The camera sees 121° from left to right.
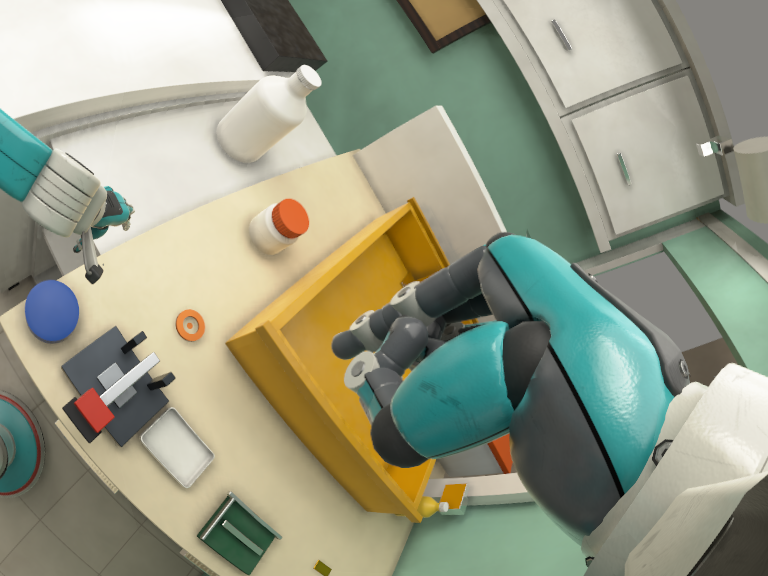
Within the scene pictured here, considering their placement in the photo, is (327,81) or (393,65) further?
(327,81)

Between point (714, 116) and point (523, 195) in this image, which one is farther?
point (523, 195)

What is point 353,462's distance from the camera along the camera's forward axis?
31.59 inches

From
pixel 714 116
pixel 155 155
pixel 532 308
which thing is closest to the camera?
pixel 532 308

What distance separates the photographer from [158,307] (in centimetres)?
65.5

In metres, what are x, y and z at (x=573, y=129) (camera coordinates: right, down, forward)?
(0.994, -0.831, 1.597)

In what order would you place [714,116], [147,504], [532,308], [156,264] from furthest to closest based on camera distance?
[714,116] → [156,264] → [147,504] → [532,308]

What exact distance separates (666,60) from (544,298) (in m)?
2.138

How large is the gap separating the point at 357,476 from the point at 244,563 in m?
0.362

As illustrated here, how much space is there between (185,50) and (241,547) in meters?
1.307

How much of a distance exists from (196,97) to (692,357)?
347.3 centimetres

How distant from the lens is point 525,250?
0.074 metres

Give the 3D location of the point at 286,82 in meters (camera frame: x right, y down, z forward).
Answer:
(-0.264, -0.557, 0.850)

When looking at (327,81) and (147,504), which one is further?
(327,81)

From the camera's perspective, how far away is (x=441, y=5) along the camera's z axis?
5.234 ft

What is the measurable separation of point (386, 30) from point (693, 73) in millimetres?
1800

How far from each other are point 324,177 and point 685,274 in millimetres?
1741

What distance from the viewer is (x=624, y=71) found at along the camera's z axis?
1.316 m

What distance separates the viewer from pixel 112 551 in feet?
2.989

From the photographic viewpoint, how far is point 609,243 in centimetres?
195.7

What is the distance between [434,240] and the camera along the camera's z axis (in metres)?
1.442

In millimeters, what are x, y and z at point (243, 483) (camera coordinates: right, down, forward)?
(-309, 429, 675)

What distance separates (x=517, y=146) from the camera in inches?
75.79
